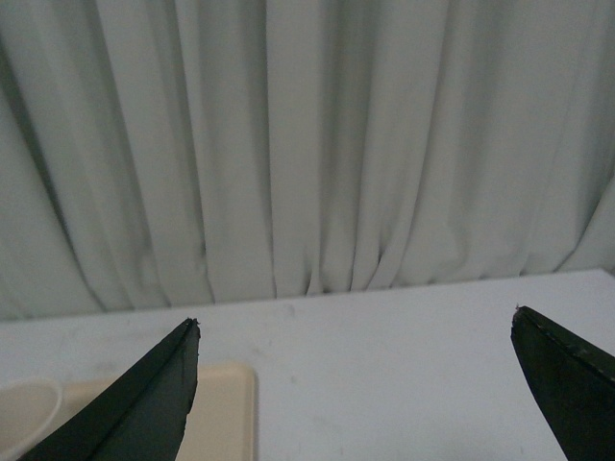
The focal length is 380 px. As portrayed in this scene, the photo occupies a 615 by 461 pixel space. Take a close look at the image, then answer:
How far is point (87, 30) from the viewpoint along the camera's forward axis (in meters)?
0.413

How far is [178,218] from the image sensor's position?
1.695ft

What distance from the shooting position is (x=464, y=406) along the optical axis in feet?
1.407

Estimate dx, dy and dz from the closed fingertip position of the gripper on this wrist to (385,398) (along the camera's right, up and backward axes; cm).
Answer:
(8.3, -16.8, -34.6)

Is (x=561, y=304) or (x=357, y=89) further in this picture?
(x=561, y=304)

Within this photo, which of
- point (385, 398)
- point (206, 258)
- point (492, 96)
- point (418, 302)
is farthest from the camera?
point (418, 302)

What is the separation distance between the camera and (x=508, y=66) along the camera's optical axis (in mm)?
462

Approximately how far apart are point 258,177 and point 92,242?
0.264 metres

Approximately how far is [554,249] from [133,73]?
26.02 inches

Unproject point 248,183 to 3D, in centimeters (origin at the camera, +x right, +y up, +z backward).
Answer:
(-7.9, 6.8, -50.5)

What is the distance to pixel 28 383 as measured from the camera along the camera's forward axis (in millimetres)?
376

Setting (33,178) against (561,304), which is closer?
(33,178)

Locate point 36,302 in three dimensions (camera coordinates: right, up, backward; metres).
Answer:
(-0.425, -0.104, -0.591)

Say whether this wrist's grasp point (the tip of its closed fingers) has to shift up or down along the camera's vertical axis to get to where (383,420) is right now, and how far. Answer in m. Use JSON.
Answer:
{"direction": "down", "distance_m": 0.182}

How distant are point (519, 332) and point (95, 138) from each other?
1.625 ft

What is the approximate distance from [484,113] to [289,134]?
0.838 feet

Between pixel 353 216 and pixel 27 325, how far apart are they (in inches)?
21.28

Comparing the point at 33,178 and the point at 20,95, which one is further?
the point at 33,178

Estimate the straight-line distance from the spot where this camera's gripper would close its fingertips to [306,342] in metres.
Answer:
0.454

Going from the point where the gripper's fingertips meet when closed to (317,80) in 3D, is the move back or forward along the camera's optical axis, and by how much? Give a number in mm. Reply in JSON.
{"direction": "forward", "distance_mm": 342}

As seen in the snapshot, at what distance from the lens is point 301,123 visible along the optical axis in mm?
463

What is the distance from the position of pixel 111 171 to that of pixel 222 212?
0.482ft

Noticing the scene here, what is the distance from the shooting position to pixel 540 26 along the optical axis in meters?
0.438

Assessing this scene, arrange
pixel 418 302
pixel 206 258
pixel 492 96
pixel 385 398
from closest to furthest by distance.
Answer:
pixel 385 398
pixel 492 96
pixel 206 258
pixel 418 302

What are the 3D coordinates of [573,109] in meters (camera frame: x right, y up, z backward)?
(0.345, 0.163, -0.494)

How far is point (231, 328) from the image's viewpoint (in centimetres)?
56.8

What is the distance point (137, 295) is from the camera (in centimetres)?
59.4
